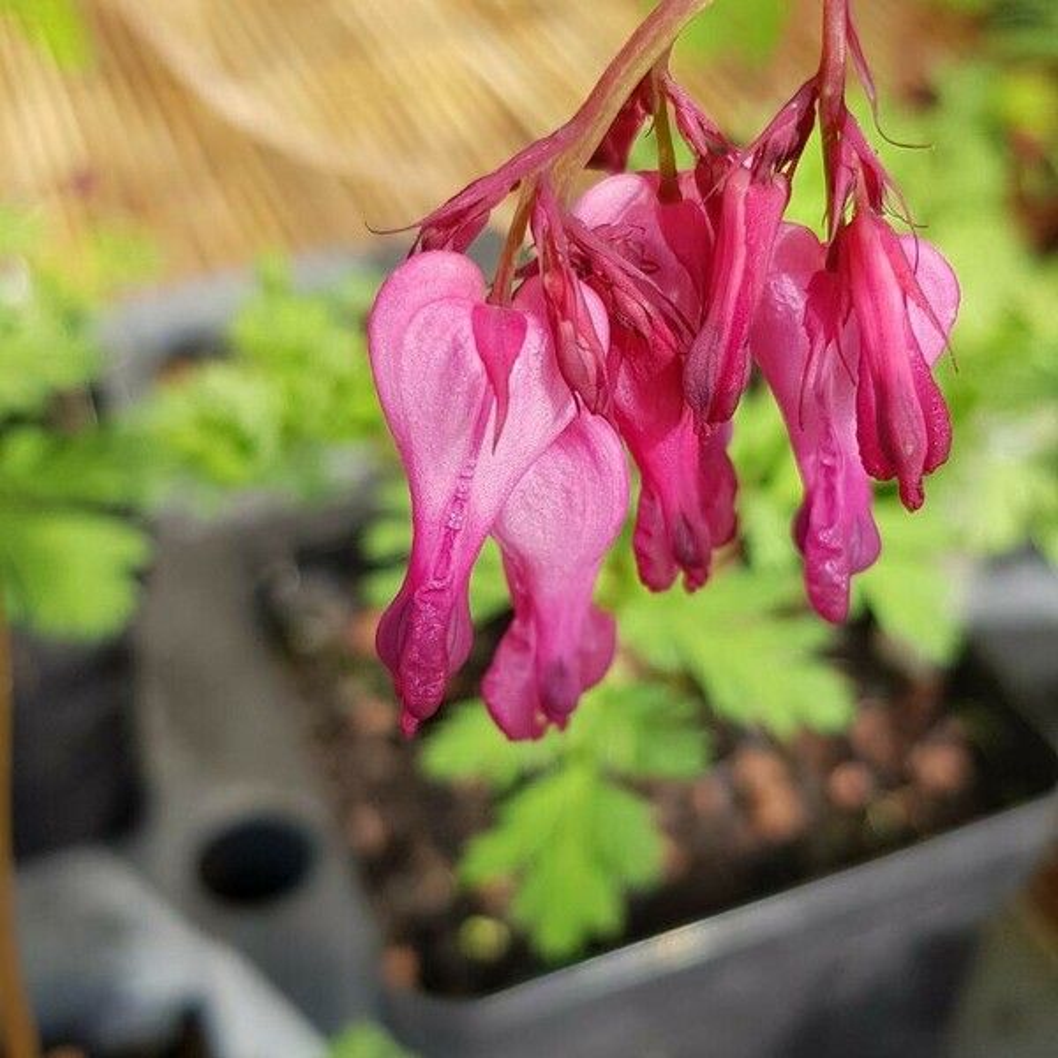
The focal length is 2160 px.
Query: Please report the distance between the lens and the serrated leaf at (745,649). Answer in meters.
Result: About 0.186 m.
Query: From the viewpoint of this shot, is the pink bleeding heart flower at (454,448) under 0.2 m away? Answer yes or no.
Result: Yes.
